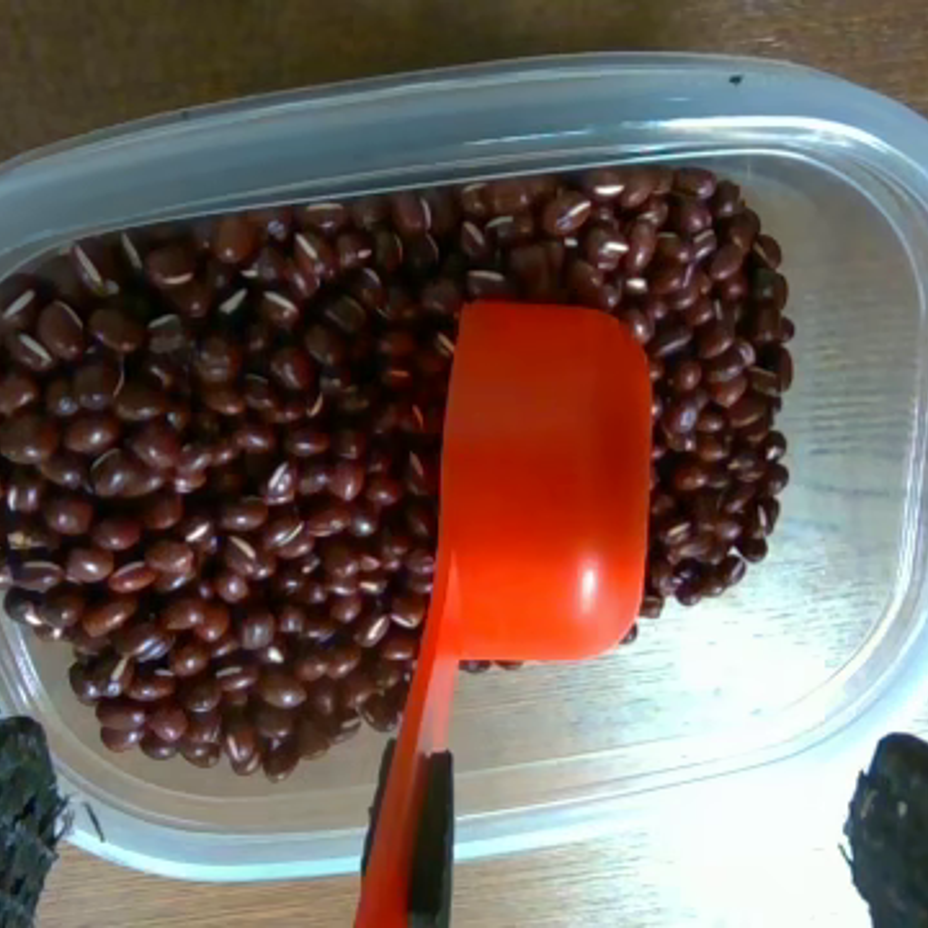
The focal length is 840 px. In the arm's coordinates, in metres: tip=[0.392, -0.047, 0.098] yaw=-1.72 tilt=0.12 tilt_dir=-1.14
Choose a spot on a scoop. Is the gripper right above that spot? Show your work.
Scoop: at (545, 452)
Spot straight below the gripper: (440, 571)
Gap right in the image ≈ 0.013 m
Gap up in the image ≈ 0.026 m
Image right, in the arm's axes = (cos(yaw), sin(yaw)) = (cos(-1.72), sin(-1.72)) = (-0.149, -0.989)
Image up, in the arm's axes = (-sin(yaw), cos(yaw)) = (0.989, -0.149)
Move = gap right × image right + gap up × image up = 0.013 × (-0.149, -0.989) + 0.026 × (0.989, -0.149) = (0.024, -0.017) m
Target = tip + move = (0.392, -0.047) + (0.024, -0.017) = (0.416, -0.064) m
Length of the move = √(0.024² + (-0.017)²) = 0.029 m
Lined up (within 0.02 m)? 0.029 ≥ 0.02, so no
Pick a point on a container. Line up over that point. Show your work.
Container: at (735, 712)
Spot straight below the gripper: (440, 571)
Gap right in the image ≈ 0.085 m
Gap up in the image ≈ -0.080 m
Image right, in the arm's axes = (cos(yaw), sin(yaw)) = (cos(-1.72), sin(-1.72)) = (-0.149, -0.989)
Image up, in the arm's axes = (-sin(yaw), cos(yaw)) = (0.989, -0.149)
Move = gap right × image right + gap up × image up = 0.085 × (-0.149, -0.989) + (-0.080) × (0.989, -0.149) = (-0.092, -0.072) m
Target = tip + move = (0.392, -0.047) + (-0.092, -0.072) = (0.300, -0.119) m
Length of the move = √((-0.092)² + (-0.072)²) = 0.117 m
Lined up already (within 0.02 m)? 0.117 ≥ 0.02, so no
